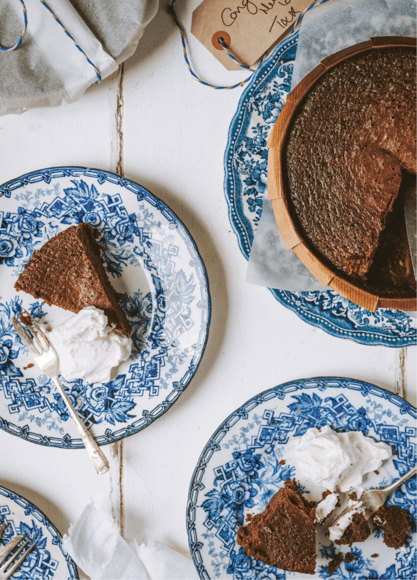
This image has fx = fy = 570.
(1) distance camera the silver fork located at column 53, row 372
Solution: 17.1 in
(2) Let me know the depth of point column 66, row 390.
Solution: 17.3 in
(3) Estimate depth: the fork handle located at column 84, row 434.
Solution: 17.0 in
(4) How much further away from here is the chocolate cake slice located at column 72, row 275 than point column 416, row 62?
Solution: 3.5 in
(5) What's the distance between the silver fork located at column 53, row 372 and the chocolate cake slice located at column 72, row 275?
Solution: 3.0 in
(6) Looking at this photo, what's the depth of point column 6, row 214?
Solution: 16.9 in
(7) Camera distance of the fork tines located at column 34, row 329?
Solution: 17.2 in
(8) depth from camera for the whipped cream dollop located at column 339, row 457
Solution: 16.2 in
